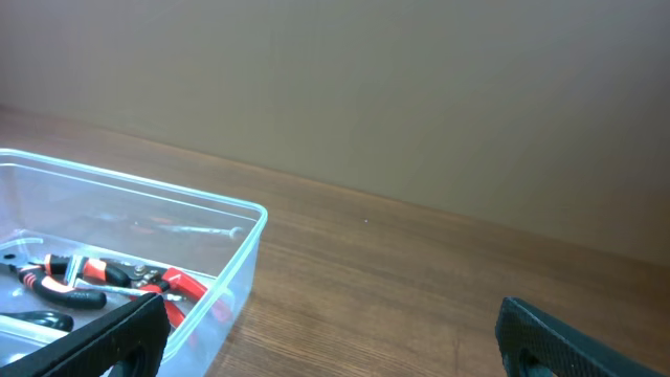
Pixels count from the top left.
If I wanted my jaws lined up with the container at (80, 209), how far would I slide sideways?
A) right: 11.2 inches
B) left: 11.2 inches
Answer: B
what's the forward distance to the container at (80, 209) from the fingertips along the tool axis
A) 2.5 inches
B) 10.2 inches
C) 4.0 inches
D) 6.4 inches
Answer: B
